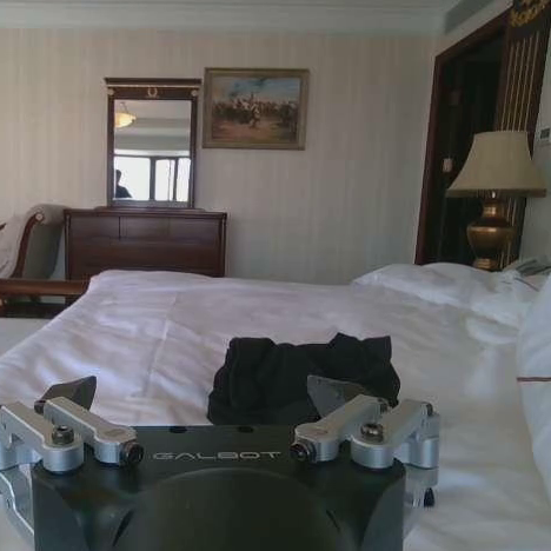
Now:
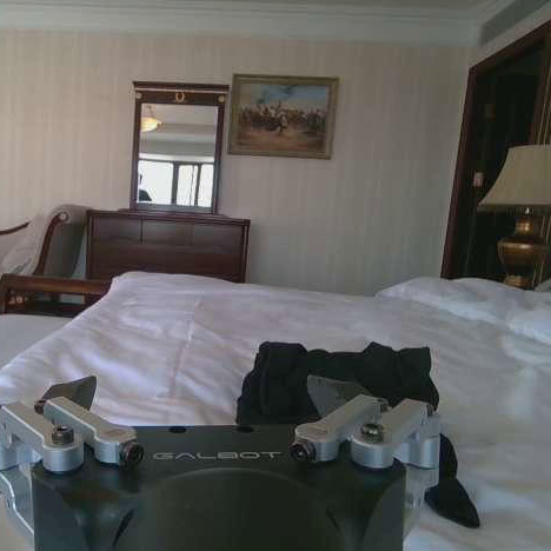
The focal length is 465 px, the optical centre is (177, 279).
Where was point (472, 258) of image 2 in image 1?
[444, 243]
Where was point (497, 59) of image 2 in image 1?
[461, 47]
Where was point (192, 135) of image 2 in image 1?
[167, 130]
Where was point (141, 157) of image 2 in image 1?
[117, 153]
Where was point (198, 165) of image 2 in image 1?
[174, 159]
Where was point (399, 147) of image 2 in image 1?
[371, 136]
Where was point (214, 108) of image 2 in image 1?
[187, 103]
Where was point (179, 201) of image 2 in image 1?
[157, 197]
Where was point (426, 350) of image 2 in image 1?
[387, 339]
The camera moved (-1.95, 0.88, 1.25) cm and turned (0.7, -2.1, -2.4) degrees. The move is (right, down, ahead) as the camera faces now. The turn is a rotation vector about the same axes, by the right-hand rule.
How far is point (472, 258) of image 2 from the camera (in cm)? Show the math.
Same point in image 1: (444, 243)
Lens distortion: small
Without the rotation = (444, 243) rotated by (-0.7, 2.1, 2.4) degrees = (468, 260)
Parallax in x = 468 − 472 = -4 px, too small to triangulate
Depth ≈ 336.3 cm
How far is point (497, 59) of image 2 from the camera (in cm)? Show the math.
Same point in image 1: (461, 47)
Lens distortion: small
Without the rotation = (461, 47) rotated by (-0.7, 2.1, 2.4) degrees = (493, 61)
Parallax in x = 493 − 497 = -4 px, too small to triangulate
Depth ≈ 299.0 cm
